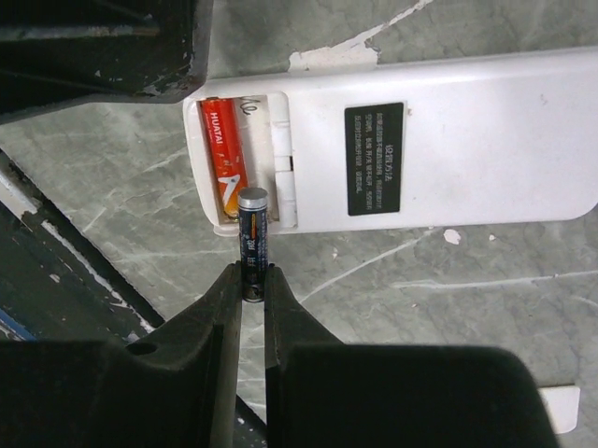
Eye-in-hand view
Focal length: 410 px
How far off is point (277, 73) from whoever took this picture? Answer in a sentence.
Relative to the camera, point (277, 73) sits at a depth of 13.2 cm.
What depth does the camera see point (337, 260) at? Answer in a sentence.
Point (337, 260) is at a depth of 17.2 cm.
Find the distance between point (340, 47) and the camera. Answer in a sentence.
Looking through the camera, point (340, 47) is about 12.8 cm away.
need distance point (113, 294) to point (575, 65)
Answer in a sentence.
Between point (113, 294) and point (575, 65), the distance is 19.2 cm.
